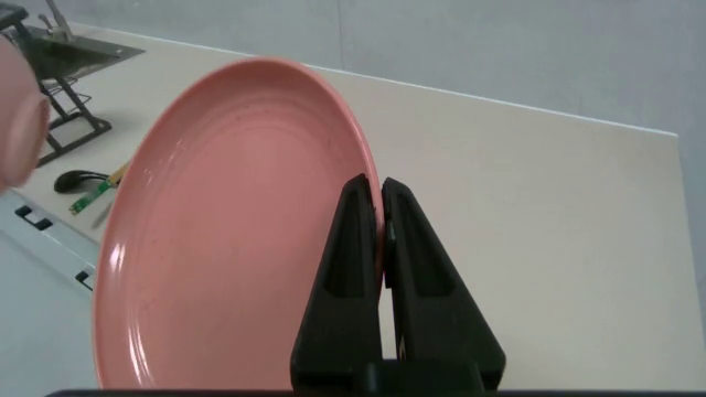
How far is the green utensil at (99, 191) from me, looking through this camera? about 522 mm
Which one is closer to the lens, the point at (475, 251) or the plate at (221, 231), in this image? the plate at (221, 231)
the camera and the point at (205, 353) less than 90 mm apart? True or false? false
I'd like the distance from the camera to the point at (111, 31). about 1180 mm
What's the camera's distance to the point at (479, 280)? about 380 mm
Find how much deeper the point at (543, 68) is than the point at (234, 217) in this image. about 438 mm
